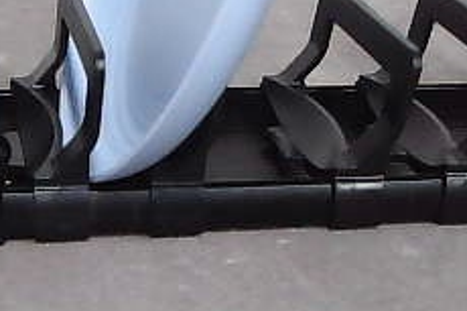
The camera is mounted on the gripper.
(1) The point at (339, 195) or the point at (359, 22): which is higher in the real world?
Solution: The point at (359, 22).
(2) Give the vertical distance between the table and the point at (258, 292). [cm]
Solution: Approximately 0.0 centimeters.
